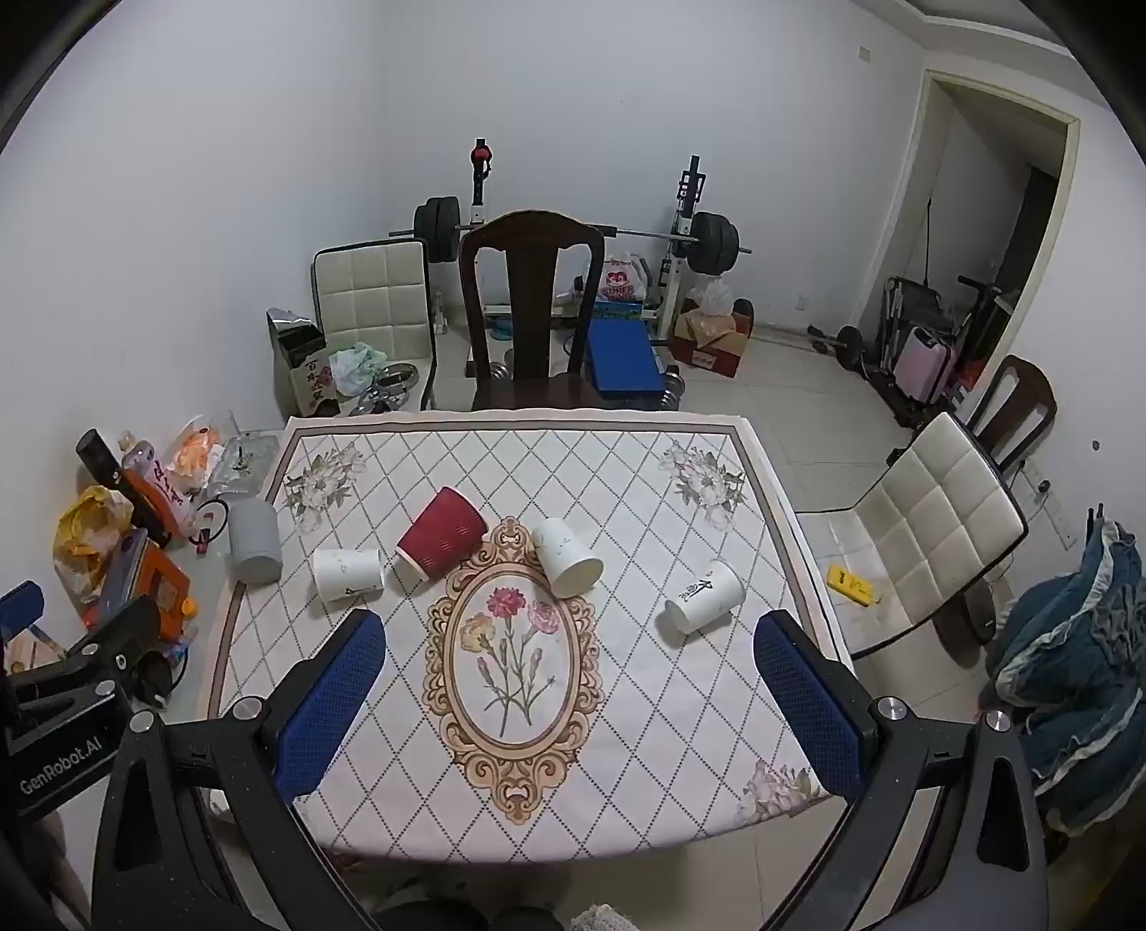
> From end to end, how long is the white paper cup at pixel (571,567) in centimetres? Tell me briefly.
Somewhere around 10.4 cm.
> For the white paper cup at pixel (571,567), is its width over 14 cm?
no
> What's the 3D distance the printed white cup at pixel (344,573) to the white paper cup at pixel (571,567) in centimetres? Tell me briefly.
Roughly 28.9 cm in a straight line.
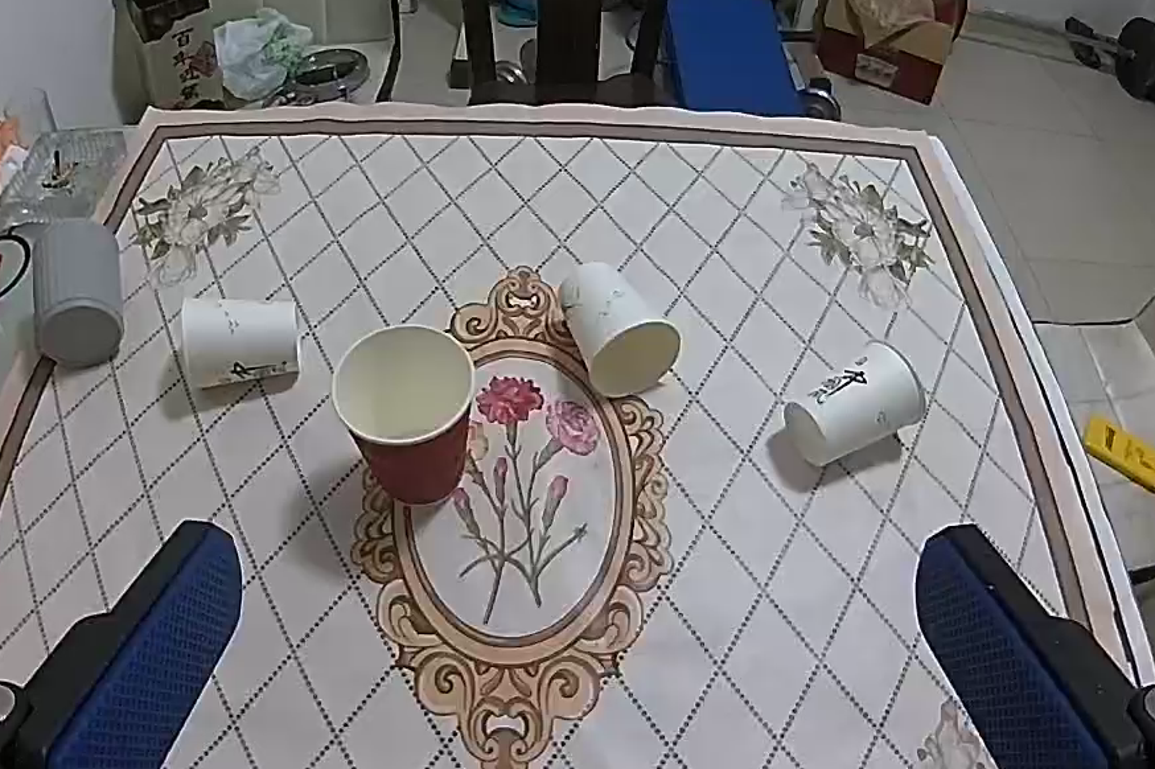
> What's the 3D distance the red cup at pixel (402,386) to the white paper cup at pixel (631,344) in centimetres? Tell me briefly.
Roughly 16.8 cm in a straight line.
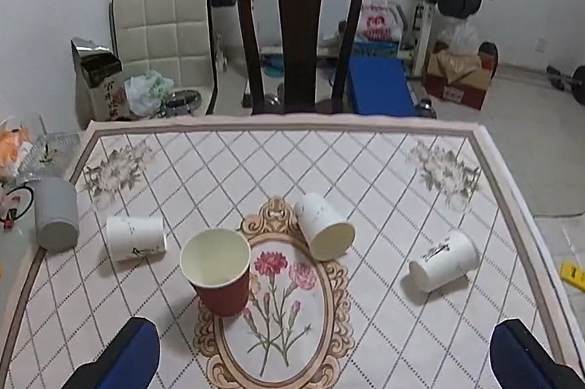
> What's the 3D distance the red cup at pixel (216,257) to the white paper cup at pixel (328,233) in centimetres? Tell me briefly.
Roughly 16.4 cm in a straight line.
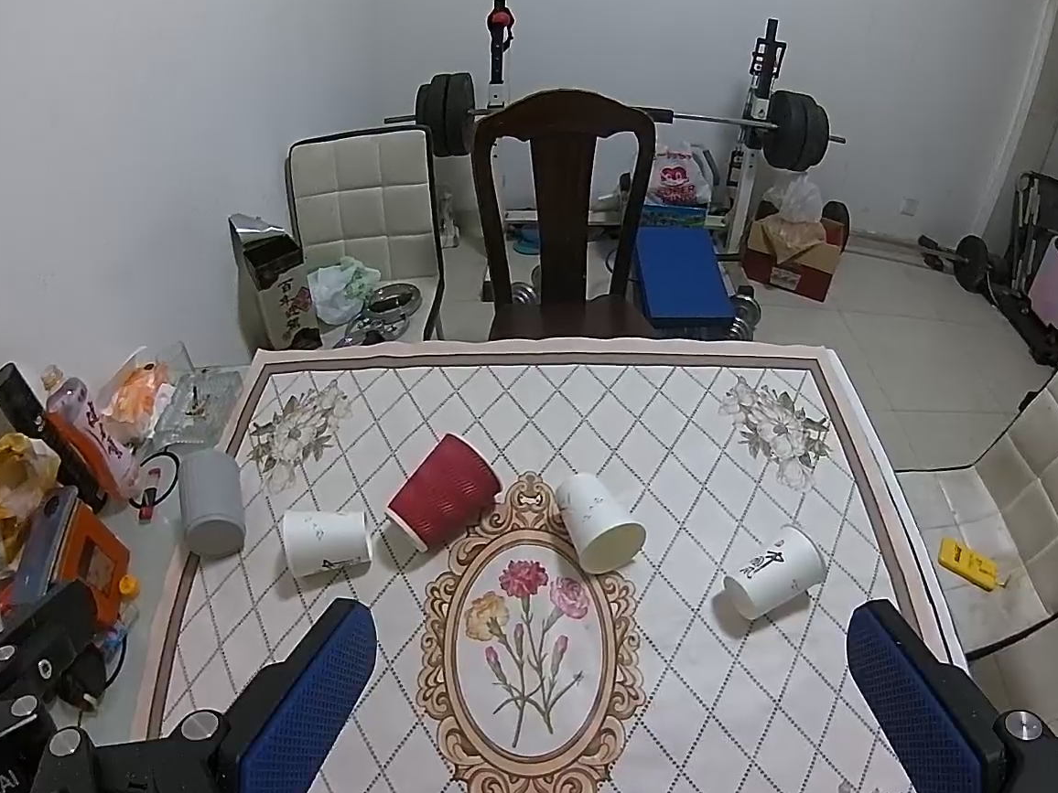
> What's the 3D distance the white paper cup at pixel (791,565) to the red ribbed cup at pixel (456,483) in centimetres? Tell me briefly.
Roughly 34.8 cm in a straight line.
